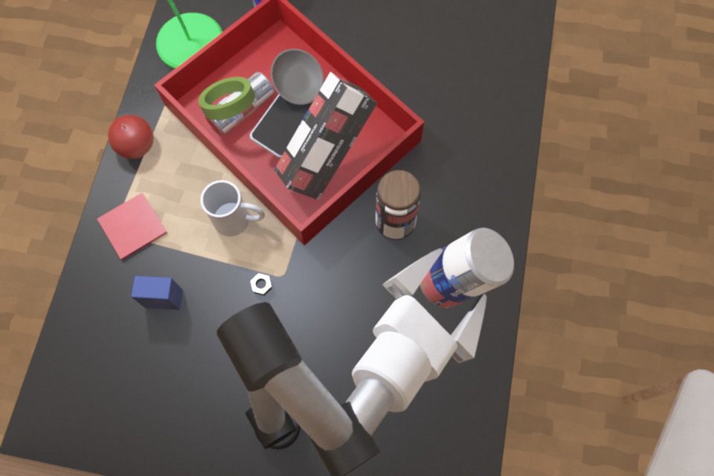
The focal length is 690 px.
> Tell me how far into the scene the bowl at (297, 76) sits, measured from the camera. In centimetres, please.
About 129 centimetres.
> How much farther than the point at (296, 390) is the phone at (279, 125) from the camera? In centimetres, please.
About 62 centimetres.
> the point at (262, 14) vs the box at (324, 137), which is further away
The point at (262, 14).
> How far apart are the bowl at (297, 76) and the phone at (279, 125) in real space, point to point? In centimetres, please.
About 11 centimetres.
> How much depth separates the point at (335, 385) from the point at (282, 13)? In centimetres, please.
About 21 centimetres.
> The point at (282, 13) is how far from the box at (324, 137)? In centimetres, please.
About 36 centimetres.
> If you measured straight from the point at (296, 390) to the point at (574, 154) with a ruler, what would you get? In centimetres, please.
About 187 centimetres.
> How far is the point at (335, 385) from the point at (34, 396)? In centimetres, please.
About 50 centimetres.
